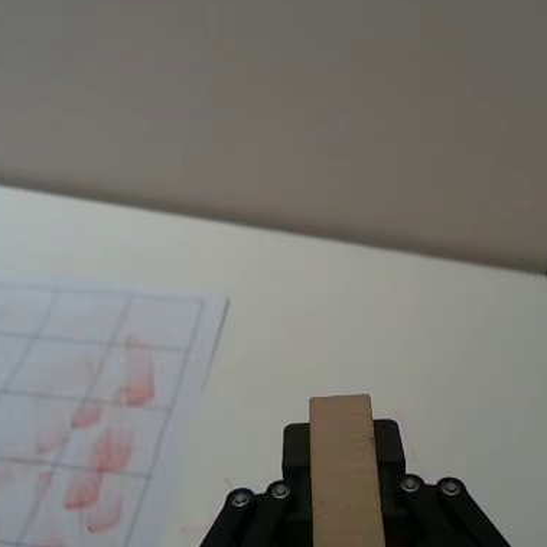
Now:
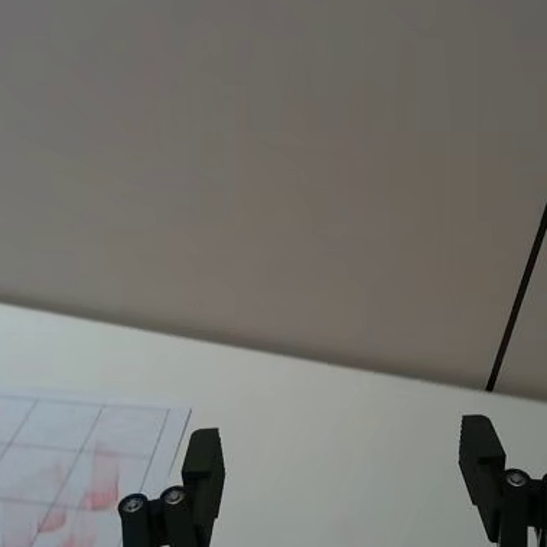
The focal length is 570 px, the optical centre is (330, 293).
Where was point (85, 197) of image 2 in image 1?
[95, 59]
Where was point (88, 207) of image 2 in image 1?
[100, 72]
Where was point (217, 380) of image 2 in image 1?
[254, 267]
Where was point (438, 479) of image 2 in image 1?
[501, 373]
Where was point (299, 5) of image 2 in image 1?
out of view
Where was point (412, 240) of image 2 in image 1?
[476, 103]
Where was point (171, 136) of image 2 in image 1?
out of view
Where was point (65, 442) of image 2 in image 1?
[94, 334]
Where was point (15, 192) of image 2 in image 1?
[14, 56]
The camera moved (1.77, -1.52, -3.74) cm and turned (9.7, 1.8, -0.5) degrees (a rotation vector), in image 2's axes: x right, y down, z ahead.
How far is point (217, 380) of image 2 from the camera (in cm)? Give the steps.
Same point in image 1: (254, 267)
Lens distortion: small
Without the rotation = (254, 267) rotated by (-9.7, -1.8, 0.5) degrees = (235, 363)
Parallax in x = 235 - 217 = 18 px
Pixels from centre = 235 - 330 = -95 px
Depth = (focal length * move right - pixels from centre * move ahead) / parallax = (570 * 1.77 - (-95) * (-3.74)) / 18 = (1008.9 - 355.3) / 18 = 653.6 / 18 = 36.3 cm
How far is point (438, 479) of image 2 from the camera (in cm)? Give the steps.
Same point in image 1: (501, 373)
Lens distortion: small
Without the rotation = (501, 373) rotated by (-9.7, -1.8, 0.5) degrees = (487, 475)
Parallax in x = 487 - 438 = 49 px
Pixels from centre = 487 - 330 = 157 px
Depth = (focal length * move right - pixels from centre * move ahead) / parallax = (570 * 1.77 - 157 * (-3.74)) / 49 = (1008.9 - (-587.18)) / 49 = 1596.08 / 49 = 32.6 cm
